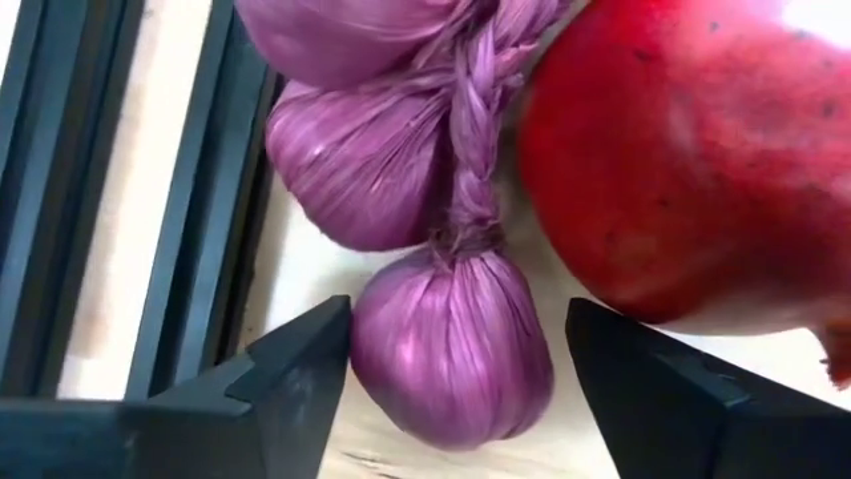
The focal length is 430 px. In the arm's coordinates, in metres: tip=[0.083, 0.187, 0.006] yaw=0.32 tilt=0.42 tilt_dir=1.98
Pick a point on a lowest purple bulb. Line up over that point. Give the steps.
Lowest purple bulb: pixel (452, 351)
Spot straight below the gripper: (468, 318)
Gap right in the image ≈ -0.004 m
Gap up in the image ≈ -0.004 m
Image right, in the arm's axes = (cos(yaw), sin(yaw)) = (cos(0.32), sin(0.32)) = (0.949, 0.315)
Image up, in the arm's axes = (-sin(yaw), cos(yaw)) = (-0.315, 0.949)
Move = gap right × image right + gap up × image up = -0.004 × (0.949, 0.315) + (-0.004) × (-0.315, 0.949) = (-0.003, -0.005) m
Target = tip + move = (0.083, 0.187) + (-0.003, -0.005) = (0.080, 0.182) m
Length of the move = √((-0.003)² + (-0.005)²) = 0.006 m
Lined up before moving (within 0.02 m)? 0.006 < 0.02, so yes
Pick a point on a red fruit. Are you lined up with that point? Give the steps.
Red fruit: pixel (692, 160)
Spot straight below the gripper: (468, 318)
Gap right in the image ≈ 0.032 m
Gap up in the image ≈ 0.029 m
Image right, in the arm's axes = (cos(yaw), sin(yaw)) = (cos(0.32), sin(0.32)) = (0.949, 0.315)
Image up, in the arm's axes = (-sin(yaw), cos(yaw)) = (-0.315, 0.949)
Move = gap right × image right + gap up × image up = 0.032 × (0.949, 0.315) + 0.029 × (-0.315, 0.949) = (0.021, 0.038) m
Target = tip + move = (0.083, 0.187) + (0.021, 0.038) = (0.104, 0.225) m
Length of the move = √(0.021² + 0.038²) = 0.043 m
Lined up (within 0.02 m)? 0.043 ≥ 0.02, so no
